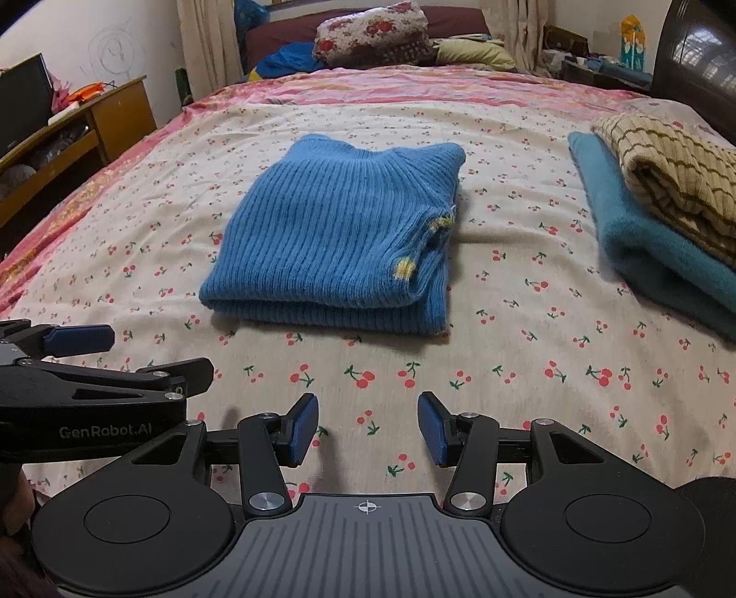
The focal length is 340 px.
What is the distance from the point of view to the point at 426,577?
40 mm

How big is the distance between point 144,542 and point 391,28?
1924 millimetres

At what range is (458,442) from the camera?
0.085 meters

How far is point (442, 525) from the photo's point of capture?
0.168ft

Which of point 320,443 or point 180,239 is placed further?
point 180,239

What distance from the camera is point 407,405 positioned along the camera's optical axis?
190mm

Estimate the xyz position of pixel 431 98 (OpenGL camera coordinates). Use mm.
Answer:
(136, 480, -632)

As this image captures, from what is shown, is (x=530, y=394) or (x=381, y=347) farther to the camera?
(x=381, y=347)

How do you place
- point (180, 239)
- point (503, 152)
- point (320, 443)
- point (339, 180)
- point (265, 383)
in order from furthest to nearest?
1. point (503, 152)
2. point (180, 239)
3. point (339, 180)
4. point (265, 383)
5. point (320, 443)

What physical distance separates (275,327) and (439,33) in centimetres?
215.5

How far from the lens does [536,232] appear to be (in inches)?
10.71

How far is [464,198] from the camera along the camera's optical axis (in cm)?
31.4

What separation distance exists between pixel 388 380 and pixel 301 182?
168 mm

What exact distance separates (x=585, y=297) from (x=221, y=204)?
359 millimetres

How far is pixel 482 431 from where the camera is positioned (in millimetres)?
84

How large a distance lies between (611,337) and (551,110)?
0.648 meters

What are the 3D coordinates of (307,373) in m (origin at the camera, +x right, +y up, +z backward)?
(-0.038, -0.035, -0.211)

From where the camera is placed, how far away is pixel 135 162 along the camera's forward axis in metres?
0.607

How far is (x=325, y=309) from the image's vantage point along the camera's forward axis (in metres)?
0.222

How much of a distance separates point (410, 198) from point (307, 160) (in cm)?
10.3

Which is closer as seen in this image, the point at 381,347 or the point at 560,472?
the point at 560,472

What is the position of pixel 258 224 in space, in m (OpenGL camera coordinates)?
(-0.082, 0.069, -0.239)

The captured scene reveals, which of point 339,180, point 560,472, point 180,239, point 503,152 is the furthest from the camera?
point 503,152
